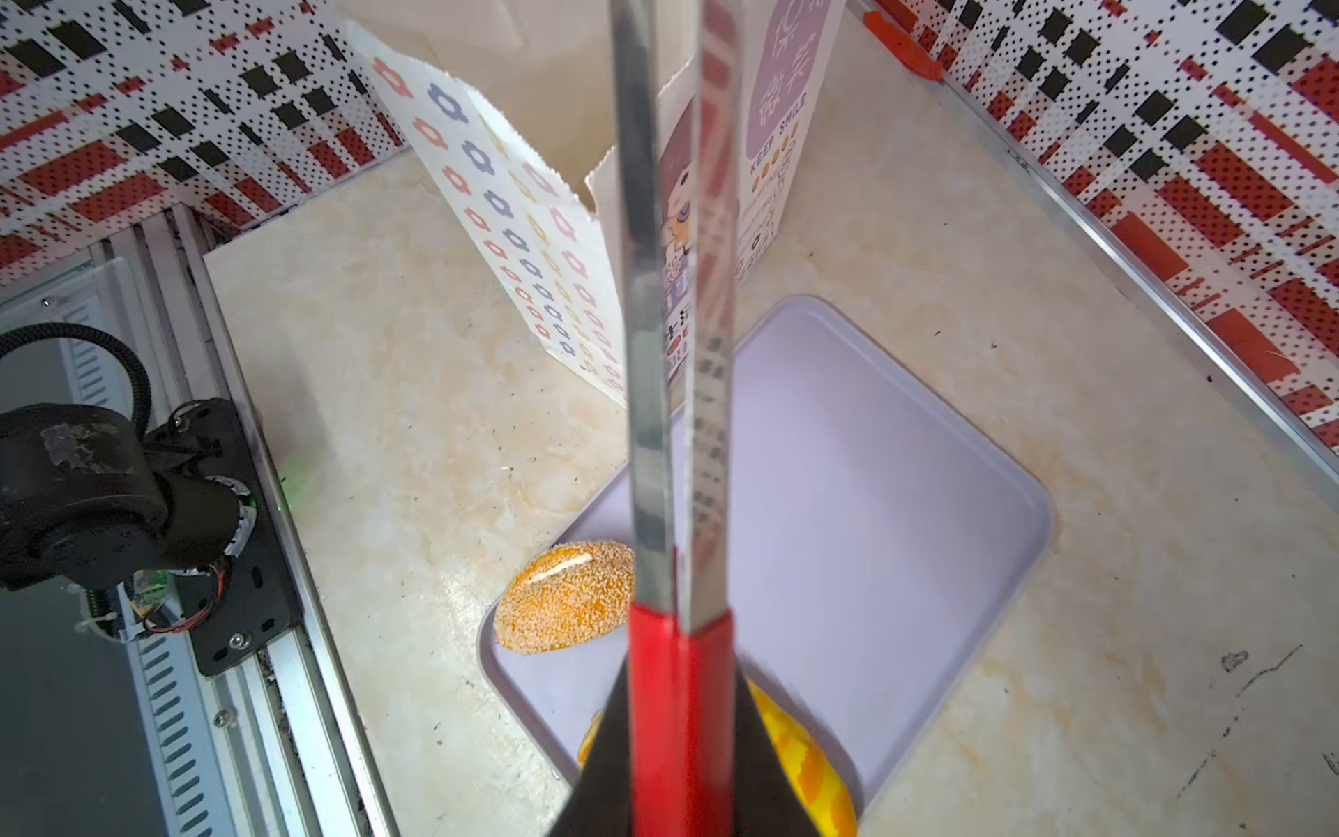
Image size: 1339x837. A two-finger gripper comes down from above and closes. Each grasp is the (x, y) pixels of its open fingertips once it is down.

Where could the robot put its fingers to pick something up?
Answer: [[883, 390], [905, 353]]

